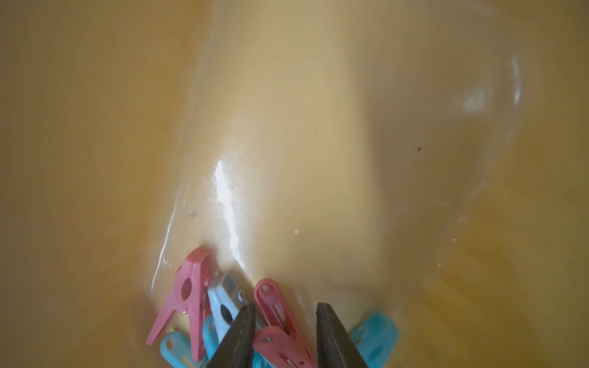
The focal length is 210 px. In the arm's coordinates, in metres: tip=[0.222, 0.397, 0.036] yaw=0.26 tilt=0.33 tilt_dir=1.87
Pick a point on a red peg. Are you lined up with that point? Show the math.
Red peg: at (280, 345)
Going straight down, the gripper lands at: (287, 296)
Offset right in the image ≈ -0.003 m
Offset up in the image ≈ -0.014 m
Image right, in the arm's axes = (cos(yaw), sin(yaw)) = (cos(0.26), sin(0.26)) = (0.966, 0.257)
Image up, in the arm's axes = (-sin(yaw), cos(yaw)) = (-0.257, 0.966)
Move = offset right × image right + offset up × image up = -0.003 × (0.966, 0.257) + (-0.014) × (-0.257, 0.966) = (0.001, -0.014) m
Target = tip + move = (0.222, 0.397) + (0.001, -0.014) = (0.223, 0.383) m
Length of the move = √(0.001² + (-0.014)²) = 0.014 m
Lined up (within 0.02 m)? 0.014 < 0.02, so yes
